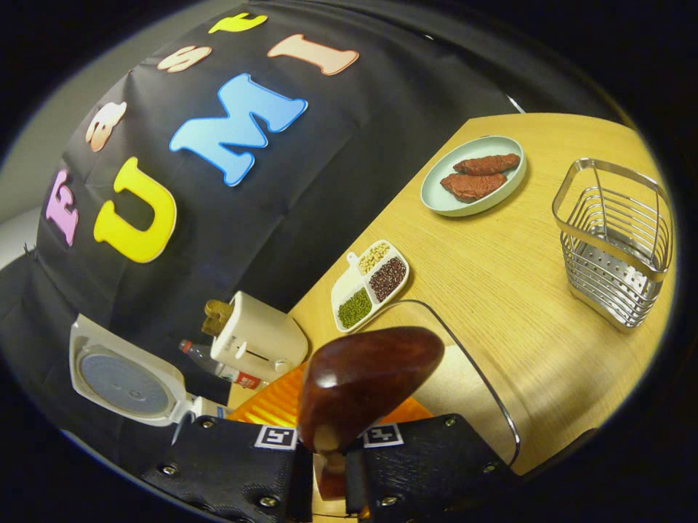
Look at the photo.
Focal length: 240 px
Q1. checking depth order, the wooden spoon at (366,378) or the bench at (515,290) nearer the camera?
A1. The wooden spoon.

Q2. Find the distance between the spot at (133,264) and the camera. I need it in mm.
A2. About 510 mm.

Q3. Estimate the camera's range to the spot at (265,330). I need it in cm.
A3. About 34.2 cm.

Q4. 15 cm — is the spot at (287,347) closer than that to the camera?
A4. No.

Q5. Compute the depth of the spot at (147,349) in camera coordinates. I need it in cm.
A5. About 60.5 cm.

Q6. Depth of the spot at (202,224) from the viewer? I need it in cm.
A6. About 55.1 cm.

